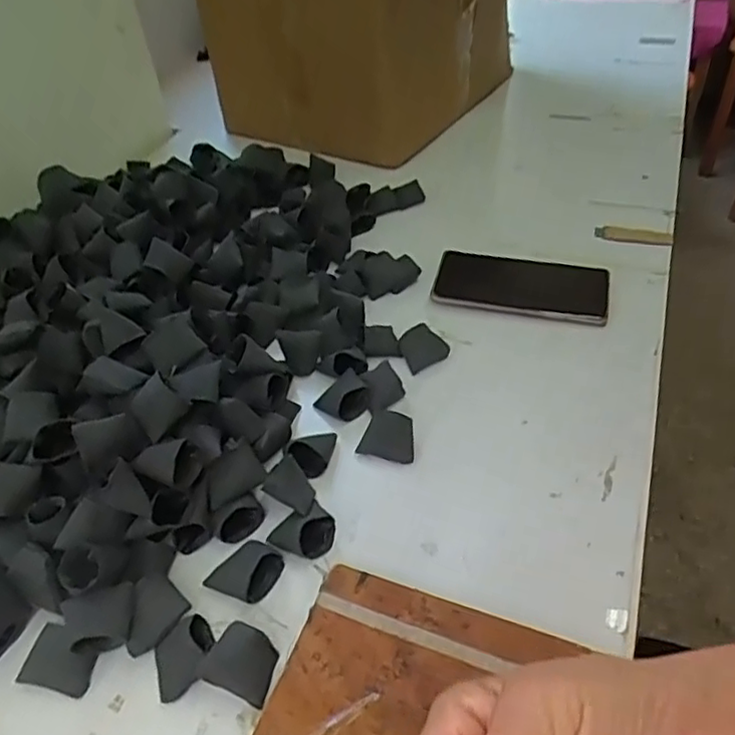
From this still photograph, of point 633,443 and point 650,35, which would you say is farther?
point 650,35

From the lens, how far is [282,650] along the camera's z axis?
1.293ft

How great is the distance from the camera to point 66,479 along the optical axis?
17.89 inches

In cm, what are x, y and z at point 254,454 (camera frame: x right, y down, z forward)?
(-8.2, 6.3, 46.8)

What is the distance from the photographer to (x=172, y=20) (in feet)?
3.93

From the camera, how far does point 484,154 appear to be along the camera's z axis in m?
0.76

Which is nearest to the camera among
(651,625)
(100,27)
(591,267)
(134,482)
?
(134,482)

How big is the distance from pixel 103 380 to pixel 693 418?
129.3 centimetres

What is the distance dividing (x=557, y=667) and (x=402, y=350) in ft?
1.18

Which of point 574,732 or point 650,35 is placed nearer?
point 574,732

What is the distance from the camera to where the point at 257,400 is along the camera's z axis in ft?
1.61

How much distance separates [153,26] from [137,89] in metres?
0.40

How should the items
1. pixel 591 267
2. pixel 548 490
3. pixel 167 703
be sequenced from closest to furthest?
pixel 167 703
pixel 548 490
pixel 591 267

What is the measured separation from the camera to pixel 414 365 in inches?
22.13

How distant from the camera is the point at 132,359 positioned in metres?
0.50

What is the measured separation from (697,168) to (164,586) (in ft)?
6.85

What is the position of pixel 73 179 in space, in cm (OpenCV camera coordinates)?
(-31.5, -20.2, 69.3)

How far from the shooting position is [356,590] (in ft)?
1.33

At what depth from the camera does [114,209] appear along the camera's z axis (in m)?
0.64

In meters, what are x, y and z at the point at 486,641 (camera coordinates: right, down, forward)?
(0.069, 0.159, 0.376)

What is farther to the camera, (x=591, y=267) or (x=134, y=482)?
(x=591, y=267)

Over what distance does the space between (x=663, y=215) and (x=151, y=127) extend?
0.72 meters

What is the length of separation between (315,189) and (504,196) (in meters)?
0.23
